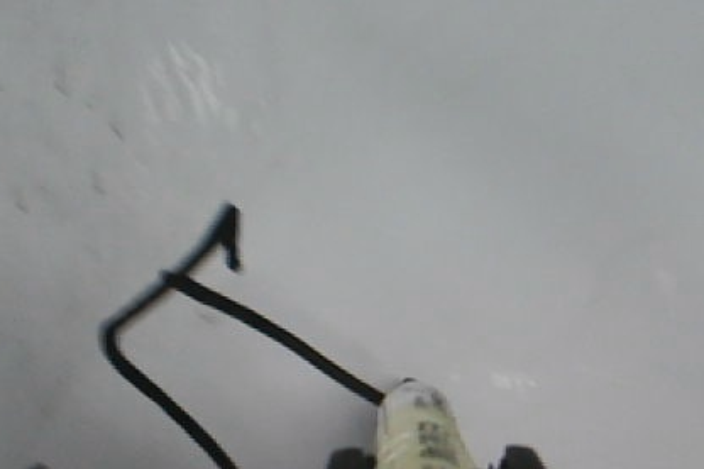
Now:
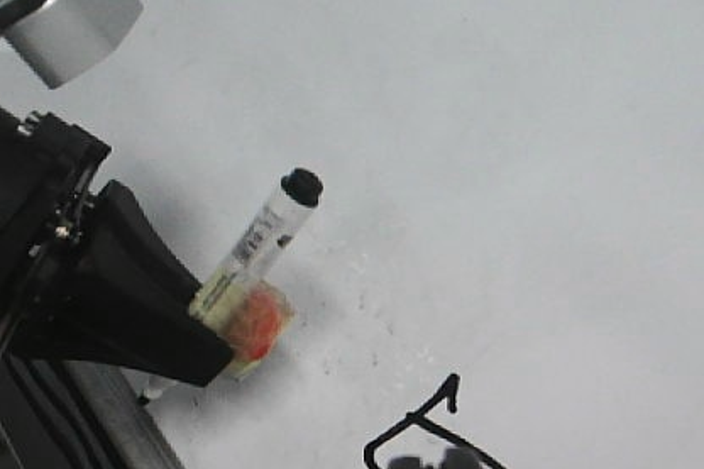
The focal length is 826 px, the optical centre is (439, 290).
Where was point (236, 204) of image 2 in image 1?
out of view
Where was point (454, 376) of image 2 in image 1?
[230, 209]
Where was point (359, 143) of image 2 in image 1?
out of view
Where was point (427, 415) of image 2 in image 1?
[194, 275]
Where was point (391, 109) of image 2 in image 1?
out of view
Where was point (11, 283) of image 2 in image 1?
moved
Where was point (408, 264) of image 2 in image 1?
[134, 11]
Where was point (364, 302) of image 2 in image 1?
[66, 82]
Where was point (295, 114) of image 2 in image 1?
out of view
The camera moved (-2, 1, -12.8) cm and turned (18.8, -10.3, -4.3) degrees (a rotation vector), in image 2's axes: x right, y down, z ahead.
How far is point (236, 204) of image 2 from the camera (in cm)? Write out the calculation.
In image 1: out of view, so can't triangulate
Depth by eye ≈ 39.9 cm
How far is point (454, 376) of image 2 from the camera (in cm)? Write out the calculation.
In image 1: (230, 209)
Lens distortion: small
Corrected for the turn = (230, 209) rotated by (-18.8, 10.3, 4.3) degrees = (378, 473)
Disparity in y = 473 - 376 = 97 px
Pixels from centre = 473 - 290 = 183 px
Depth = (focal length × move down - pixels from centre × move ahead) / disparity = (826 × 1 - 183 × (-12.8)) / 97 = (826 - (-2342.4)) / 97 = 3168.4 / 97 = 32.7 cm
